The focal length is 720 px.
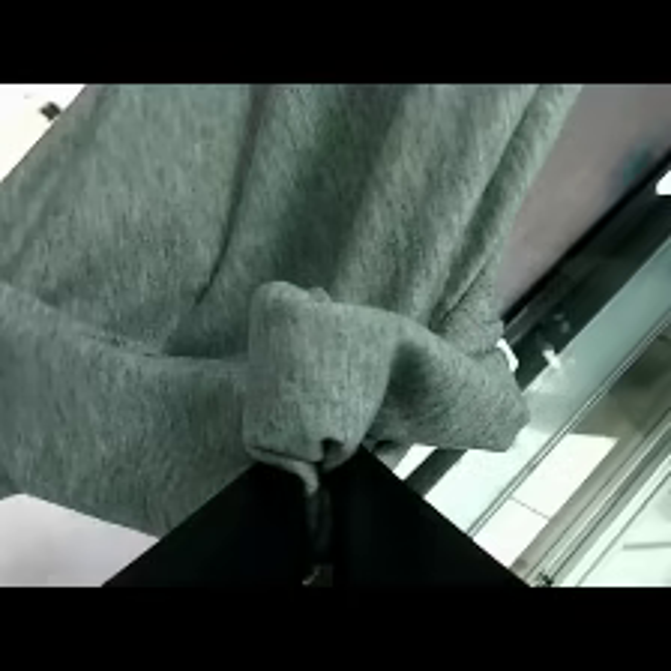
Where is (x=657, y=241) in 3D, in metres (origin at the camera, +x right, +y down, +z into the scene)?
(0.186, -0.058, 0.389)

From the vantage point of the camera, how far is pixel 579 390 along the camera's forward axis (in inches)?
14.96

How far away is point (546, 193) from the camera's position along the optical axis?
1.152 ft

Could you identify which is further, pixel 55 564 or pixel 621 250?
pixel 621 250

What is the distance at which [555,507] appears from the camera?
1.276 feet

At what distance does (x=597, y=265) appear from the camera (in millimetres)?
377

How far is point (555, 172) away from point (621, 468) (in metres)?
0.173

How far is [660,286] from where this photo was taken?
0.393m

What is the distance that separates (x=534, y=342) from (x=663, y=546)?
0.548 ft

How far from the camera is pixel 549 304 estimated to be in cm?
36.8

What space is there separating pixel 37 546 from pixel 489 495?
0.709ft

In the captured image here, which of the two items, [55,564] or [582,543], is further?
[582,543]

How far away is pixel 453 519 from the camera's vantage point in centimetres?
35.8

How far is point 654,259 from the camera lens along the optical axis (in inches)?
15.23

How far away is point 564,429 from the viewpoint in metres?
0.380

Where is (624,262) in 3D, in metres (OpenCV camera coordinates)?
(0.166, -0.045, 0.383)

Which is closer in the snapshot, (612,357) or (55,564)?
(55,564)

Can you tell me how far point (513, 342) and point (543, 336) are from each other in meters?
0.018

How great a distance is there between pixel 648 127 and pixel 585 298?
94 mm

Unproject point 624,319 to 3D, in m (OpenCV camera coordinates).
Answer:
(0.167, -0.015, 0.385)
